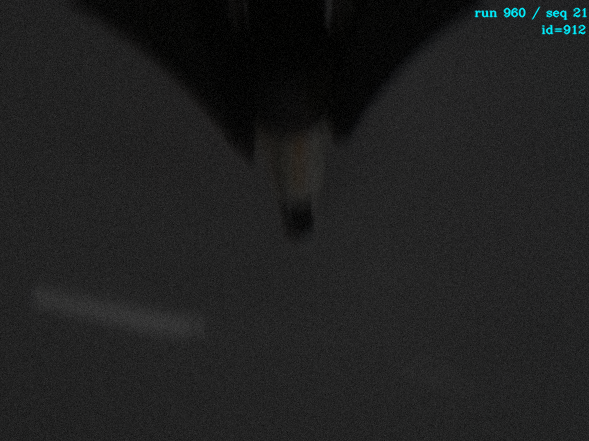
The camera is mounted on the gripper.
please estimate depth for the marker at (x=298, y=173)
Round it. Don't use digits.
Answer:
Five inches.
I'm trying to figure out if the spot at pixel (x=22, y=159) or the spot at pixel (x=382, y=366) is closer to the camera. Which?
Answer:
The spot at pixel (x=22, y=159).
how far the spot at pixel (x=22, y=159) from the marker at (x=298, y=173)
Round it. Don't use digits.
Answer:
Six inches.
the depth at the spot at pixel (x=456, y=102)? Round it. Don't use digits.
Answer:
Eleven inches.
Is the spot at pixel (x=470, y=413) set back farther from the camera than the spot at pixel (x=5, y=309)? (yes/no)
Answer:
Yes.
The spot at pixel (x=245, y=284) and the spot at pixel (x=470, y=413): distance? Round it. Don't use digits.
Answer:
Six inches.
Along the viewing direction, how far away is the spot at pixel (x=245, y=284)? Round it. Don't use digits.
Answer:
Nine inches.
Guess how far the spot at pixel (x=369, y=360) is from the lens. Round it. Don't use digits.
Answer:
Nine inches.
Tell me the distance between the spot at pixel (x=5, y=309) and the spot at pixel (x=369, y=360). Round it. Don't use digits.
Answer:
Seven inches.
